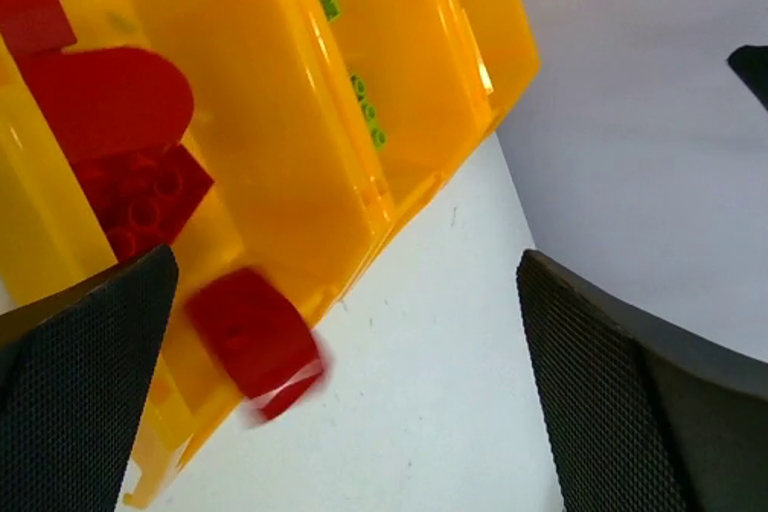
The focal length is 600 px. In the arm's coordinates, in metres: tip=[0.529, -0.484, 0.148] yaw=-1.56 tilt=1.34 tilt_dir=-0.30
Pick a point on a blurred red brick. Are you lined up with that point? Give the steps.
Blurred red brick: pixel (256, 343)
Where the gripper would land if lowered straight down: (84, 291)
Offset right in the image ≈ 0.029 m
Offset up in the image ≈ -0.018 m
Image right, in the arm's axes = (cos(yaw), sin(yaw)) = (cos(-1.56), sin(-1.56)) = (0.011, -1.000)
Image up, in the arm's axes = (-sin(yaw), cos(yaw)) = (1.000, 0.011)
Move = offset right · image right + offset up · image up = 0.029 · (0.011, -1.000) + (-0.018) · (1.000, 0.011) = (-0.018, -0.029) m
New position = tip + move = (0.529, -0.484) + (-0.018, -0.029) = (0.511, -0.513) m
Length of the move = √((-0.018)² + (-0.029)²) = 0.034 m
Lined up (within 0.02 m)? 0.034 ≥ 0.02, so no
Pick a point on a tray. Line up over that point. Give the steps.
Tray: pixel (390, 217)
Where the gripper would land if lowered straight down: (84, 291)
Offset right in the image ≈ 0.082 m
Offset up in the image ≈ 0.034 m
Image right, in the arm's axes = (cos(yaw), sin(yaw)) = (cos(-1.56), sin(-1.56)) = (0.011, -1.000)
Image up, in the arm's axes = (-sin(yaw), cos(yaw)) = (1.000, 0.011)
Move = offset right · image right + offset up · image up = 0.082 · (0.011, -1.000) + 0.034 · (1.000, 0.011) = (0.035, -0.082) m
New position = tip + move = (0.529, -0.484) + (0.035, -0.082) = (0.564, -0.566) m
Length of the move = √(0.035² + (-0.082)²) = 0.089 m
Lined up before moving (within 0.02 m)? 0.089 ≥ 0.02, so no
